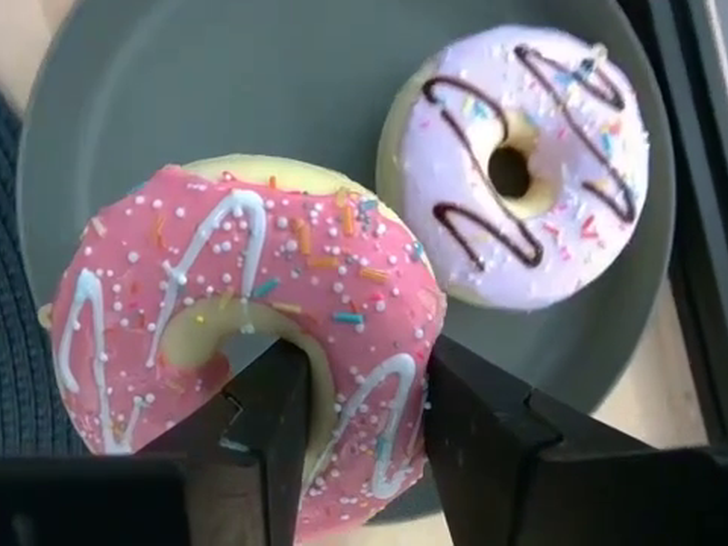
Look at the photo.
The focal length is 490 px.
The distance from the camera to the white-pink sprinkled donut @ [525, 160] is 15.9 centimetres.
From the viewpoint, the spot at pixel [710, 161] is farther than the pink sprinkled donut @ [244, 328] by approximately 7.9 centimetres.
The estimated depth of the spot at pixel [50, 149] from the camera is 13.6 centimetres.
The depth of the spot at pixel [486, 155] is 14.4 centimetres.
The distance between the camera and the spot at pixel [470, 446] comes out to 7.6 centimetres.
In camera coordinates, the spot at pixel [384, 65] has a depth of 16.6 centimetres.
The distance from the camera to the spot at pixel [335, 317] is 8.4 centimetres.
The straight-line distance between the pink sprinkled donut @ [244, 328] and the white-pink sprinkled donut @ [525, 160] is 11.0 centimetres.
